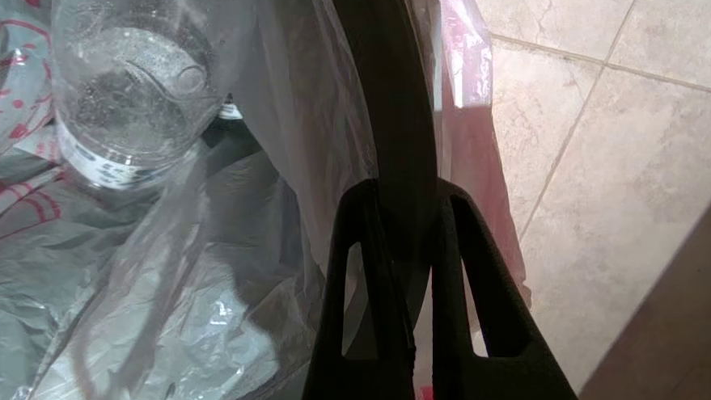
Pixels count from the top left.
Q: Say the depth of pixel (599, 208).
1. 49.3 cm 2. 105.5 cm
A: 1. 49.3 cm
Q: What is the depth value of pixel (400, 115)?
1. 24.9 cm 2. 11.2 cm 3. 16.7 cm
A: 2. 11.2 cm
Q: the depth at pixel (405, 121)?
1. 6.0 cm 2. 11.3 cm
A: 2. 11.3 cm
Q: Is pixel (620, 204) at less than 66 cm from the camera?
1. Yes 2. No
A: 1. Yes
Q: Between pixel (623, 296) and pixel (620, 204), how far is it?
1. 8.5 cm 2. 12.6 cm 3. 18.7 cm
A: 2. 12.6 cm
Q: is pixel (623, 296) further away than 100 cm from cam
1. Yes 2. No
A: 2. No
